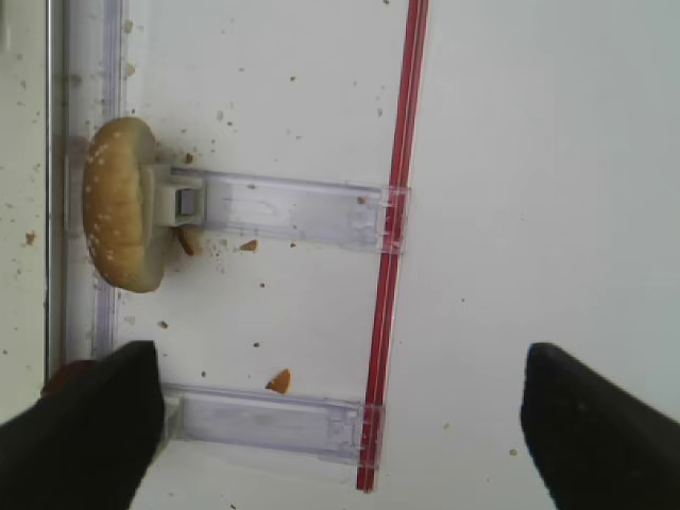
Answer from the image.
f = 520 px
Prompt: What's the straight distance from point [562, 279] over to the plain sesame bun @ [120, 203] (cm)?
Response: 23.3

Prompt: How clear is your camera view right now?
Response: The view is evenly lit but a little soft, with the dark shapes at the bottom edge blurred.

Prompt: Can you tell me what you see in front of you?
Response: I see a seeded bun top against a clear plastic strip on a white surface scattered with crumbs, with a second clear strip below, a red stripe, and two dark gripper fingers at the bottom.

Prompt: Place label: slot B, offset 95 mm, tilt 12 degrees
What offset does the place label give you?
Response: 95 mm

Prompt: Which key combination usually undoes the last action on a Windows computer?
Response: Ctrl+Z

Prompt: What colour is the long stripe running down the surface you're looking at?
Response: Dark red

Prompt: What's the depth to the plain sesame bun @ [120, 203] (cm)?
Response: 21.9

